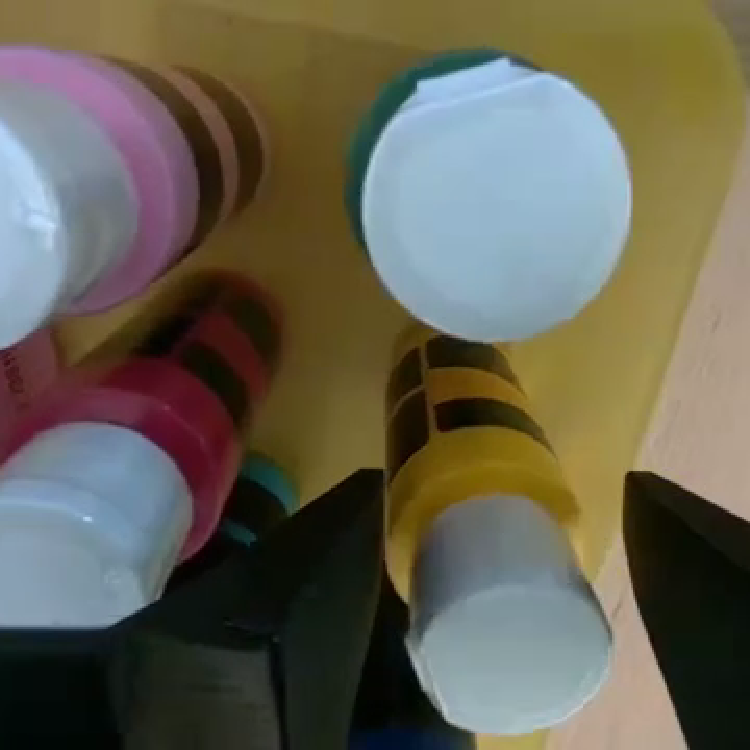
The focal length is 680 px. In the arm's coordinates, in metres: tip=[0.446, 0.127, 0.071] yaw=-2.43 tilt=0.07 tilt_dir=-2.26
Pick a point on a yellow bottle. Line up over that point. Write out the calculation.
Yellow bottle: pixel (486, 546)
Where the gripper would land: (501, 499)
Gap right in the picture ≈ -0.005 m
Gap up in the picture ≈ 0.004 m
Picture right, in the arm's axes = (cos(yaw), sin(yaw)) = (cos(-2.43), sin(-2.43)) = (-0.757, -0.653)
Picture up, in the arm's axes = (-sin(yaw), cos(yaw)) = (0.653, -0.757)
Move = gap right × picture right + gap up × picture up = -0.005 × (-0.757, -0.653) + 0.004 × (0.653, -0.757) = (0.006, 0.000) m
New position = tip + move = (0.446, 0.127) + (0.006, 0.000) = (0.452, 0.127) m
Distance to move = √(0.006² + 0.000²) = 0.006 m
Lined up to begin with (within 0.02 m)? 0.006 < 0.02, so yes
